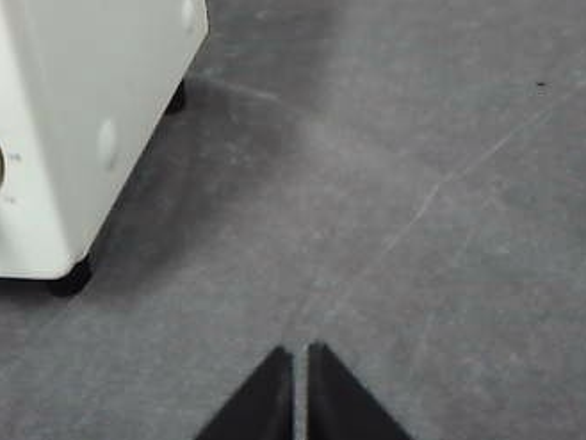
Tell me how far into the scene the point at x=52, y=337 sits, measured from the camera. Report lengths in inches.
12 inches

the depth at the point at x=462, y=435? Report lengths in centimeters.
26 centimeters

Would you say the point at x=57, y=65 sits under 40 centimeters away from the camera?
yes

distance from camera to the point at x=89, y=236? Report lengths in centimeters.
29 centimeters

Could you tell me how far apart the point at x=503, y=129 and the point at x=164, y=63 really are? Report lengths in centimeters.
17 centimeters

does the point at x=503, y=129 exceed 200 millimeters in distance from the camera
yes

